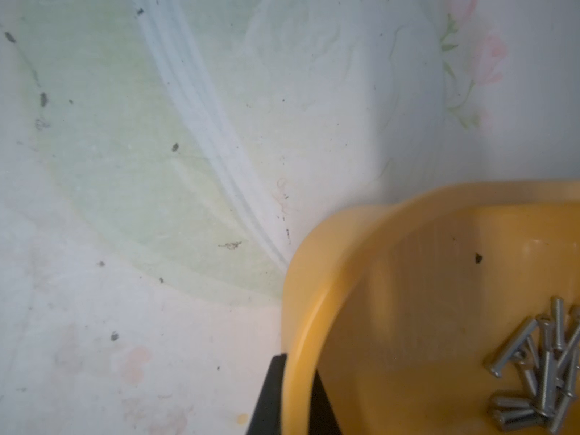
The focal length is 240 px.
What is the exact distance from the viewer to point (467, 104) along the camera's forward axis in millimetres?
151

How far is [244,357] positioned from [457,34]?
0.205 meters

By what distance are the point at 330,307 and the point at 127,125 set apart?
0.106 meters

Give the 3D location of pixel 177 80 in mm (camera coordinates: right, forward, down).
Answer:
(-49, 107, -56)

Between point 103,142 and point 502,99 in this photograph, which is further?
point 502,99

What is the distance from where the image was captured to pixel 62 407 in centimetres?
10.2

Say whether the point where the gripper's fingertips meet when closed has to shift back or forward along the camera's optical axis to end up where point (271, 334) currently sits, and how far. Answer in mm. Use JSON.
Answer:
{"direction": "forward", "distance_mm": 32}

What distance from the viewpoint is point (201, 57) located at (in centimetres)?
10.9

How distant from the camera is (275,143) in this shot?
12.0cm

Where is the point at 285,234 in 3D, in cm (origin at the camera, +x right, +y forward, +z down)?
(-0.2, 12.4, 0.8)

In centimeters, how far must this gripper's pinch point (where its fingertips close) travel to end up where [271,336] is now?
3.3

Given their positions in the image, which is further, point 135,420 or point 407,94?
point 407,94

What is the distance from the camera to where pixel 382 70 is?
0.134m

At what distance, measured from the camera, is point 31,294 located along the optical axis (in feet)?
0.319

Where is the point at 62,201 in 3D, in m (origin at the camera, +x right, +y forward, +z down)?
(-0.093, 0.098, -0.006)

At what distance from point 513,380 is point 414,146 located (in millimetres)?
152

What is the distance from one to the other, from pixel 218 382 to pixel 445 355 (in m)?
0.129

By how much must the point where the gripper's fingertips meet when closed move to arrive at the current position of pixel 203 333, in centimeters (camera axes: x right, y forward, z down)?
(-4.1, 2.3, -0.1)

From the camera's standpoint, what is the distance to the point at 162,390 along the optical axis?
11.3 centimetres

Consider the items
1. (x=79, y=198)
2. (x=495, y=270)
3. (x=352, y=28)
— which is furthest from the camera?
(x=495, y=270)

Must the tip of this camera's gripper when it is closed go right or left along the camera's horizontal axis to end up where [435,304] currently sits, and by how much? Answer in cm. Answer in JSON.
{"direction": "right", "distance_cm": 8.5}

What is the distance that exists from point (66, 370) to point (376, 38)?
20.8 cm

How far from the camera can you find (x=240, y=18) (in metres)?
0.112

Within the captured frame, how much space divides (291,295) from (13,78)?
0.451ft

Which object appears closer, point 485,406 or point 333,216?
point 333,216

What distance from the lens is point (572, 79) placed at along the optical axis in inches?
6.87

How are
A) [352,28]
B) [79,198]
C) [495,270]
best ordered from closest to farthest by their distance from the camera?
[79,198] < [352,28] < [495,270]
